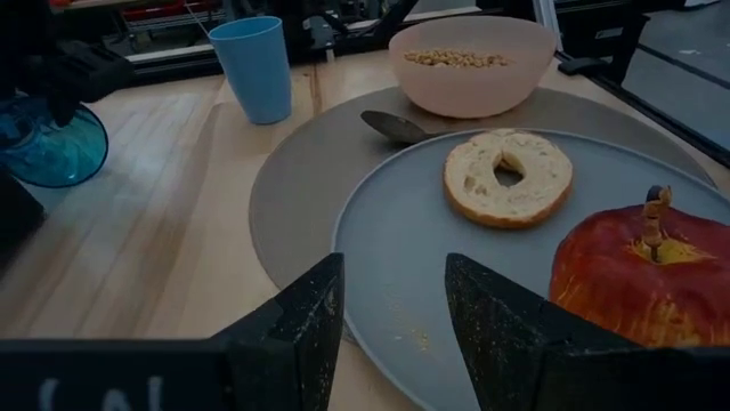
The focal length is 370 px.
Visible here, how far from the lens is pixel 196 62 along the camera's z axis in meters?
0.593

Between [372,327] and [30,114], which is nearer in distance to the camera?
[372,327]

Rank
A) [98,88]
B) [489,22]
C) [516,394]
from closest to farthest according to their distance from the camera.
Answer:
[516,394] < [98,88] < [489,22]

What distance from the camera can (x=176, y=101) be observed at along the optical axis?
52.0 centimetres

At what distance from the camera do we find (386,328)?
211mm

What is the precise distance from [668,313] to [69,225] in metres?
0.423

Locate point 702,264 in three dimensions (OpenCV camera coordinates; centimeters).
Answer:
(12.2, 2.0, 13.4)

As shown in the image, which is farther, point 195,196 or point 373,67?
point 373,67

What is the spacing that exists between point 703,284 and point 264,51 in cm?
38.7

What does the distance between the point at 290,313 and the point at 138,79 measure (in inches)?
26.00

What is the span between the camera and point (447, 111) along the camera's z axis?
0.381 m

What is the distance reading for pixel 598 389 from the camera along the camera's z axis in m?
0.048

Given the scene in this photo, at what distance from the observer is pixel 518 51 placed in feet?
1.421

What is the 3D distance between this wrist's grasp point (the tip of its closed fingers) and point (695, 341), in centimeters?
10.4

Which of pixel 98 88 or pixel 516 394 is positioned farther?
pixel 98 88

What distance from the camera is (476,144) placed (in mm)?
314

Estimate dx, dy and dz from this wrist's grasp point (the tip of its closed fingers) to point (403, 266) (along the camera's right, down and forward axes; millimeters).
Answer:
(14, 19, 136)

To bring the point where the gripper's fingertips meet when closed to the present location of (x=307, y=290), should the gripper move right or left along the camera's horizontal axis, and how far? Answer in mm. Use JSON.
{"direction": "left", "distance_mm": 23}

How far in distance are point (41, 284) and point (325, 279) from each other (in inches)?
12.01

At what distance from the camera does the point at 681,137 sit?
0.338m

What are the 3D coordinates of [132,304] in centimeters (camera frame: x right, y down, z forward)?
(-16.2, 6.6, 25.2)

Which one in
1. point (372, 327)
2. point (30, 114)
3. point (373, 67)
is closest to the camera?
point (372, 327)

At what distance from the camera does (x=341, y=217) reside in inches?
10.66

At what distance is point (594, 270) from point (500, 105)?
26.1 cm

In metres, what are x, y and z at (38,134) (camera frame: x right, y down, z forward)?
(-0.314, -0.071, 0.349)

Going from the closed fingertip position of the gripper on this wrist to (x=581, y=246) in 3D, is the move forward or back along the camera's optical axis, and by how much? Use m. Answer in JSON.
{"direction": "forward", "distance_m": 0.045}

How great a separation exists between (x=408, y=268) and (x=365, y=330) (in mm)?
54
